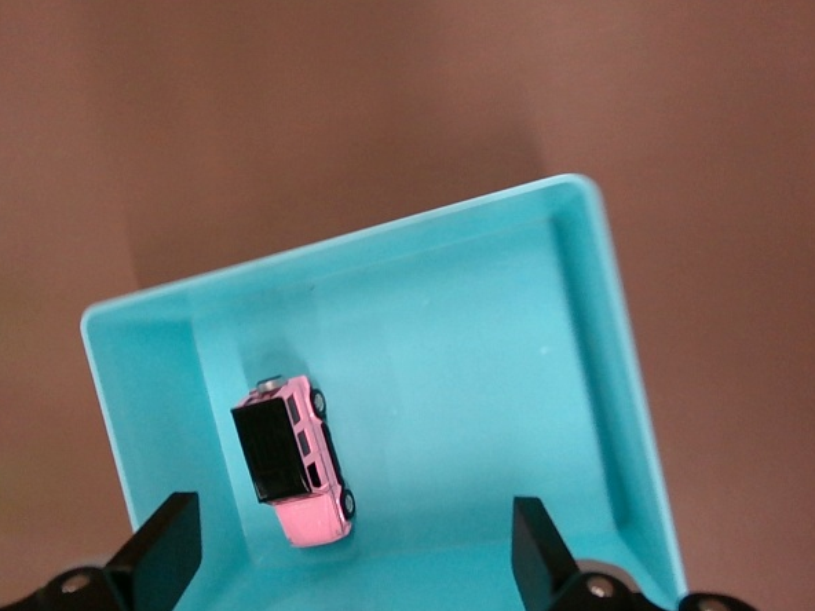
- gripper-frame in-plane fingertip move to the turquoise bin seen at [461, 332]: 6 centimetres right / 2 centimetres up
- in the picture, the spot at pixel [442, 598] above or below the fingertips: below
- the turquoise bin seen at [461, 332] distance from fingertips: 22 centimetres
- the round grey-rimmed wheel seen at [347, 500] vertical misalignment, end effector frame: 10 centimetres down
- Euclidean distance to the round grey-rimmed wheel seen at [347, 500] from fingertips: 23 centimetres
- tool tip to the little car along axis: 17 centimetres
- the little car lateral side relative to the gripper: left
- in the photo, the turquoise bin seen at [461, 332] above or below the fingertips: above
